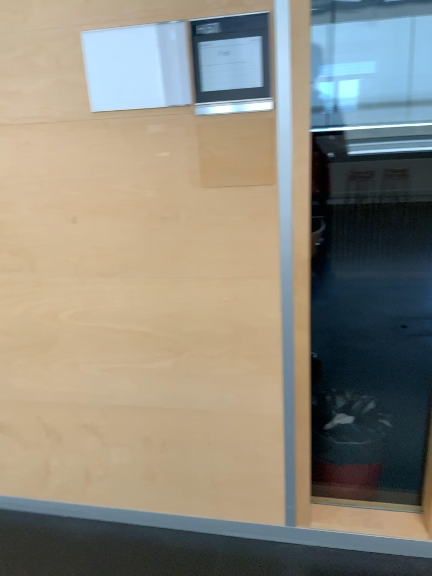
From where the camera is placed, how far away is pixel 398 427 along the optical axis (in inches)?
96.0

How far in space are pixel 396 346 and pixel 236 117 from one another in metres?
2.44

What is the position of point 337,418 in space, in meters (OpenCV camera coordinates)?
(0.65, 0.72, 2.55)

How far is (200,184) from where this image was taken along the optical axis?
143 cm

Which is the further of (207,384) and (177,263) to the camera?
(207,384)

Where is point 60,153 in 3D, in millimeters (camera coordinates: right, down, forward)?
(-467, -389, 1463)

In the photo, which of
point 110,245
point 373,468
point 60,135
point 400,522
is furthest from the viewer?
point 373,468

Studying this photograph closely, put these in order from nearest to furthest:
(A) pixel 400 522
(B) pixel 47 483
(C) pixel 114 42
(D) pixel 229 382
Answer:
(C) pixel 114 42
(D) pixel 229 382
(A) pixel 400 522
(B) pixel 47 483

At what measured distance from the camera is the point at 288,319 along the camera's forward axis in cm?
156

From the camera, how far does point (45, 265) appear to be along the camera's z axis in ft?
5.27

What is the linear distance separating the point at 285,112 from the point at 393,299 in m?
3.05

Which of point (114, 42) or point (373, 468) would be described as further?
point (373, 468)

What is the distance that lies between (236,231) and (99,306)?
1.76 ft

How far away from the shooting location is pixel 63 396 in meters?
1.78

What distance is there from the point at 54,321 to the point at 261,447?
0.85 m

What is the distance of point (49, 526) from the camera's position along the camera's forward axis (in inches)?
77.4

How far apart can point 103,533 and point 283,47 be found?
1835mm

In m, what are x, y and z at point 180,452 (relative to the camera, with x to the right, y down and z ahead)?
(-0.13, 0.63, 1.78)

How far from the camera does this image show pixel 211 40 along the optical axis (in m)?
1.27

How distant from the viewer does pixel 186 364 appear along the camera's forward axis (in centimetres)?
165

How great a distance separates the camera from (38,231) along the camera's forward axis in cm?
157

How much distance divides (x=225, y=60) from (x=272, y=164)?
0.30m
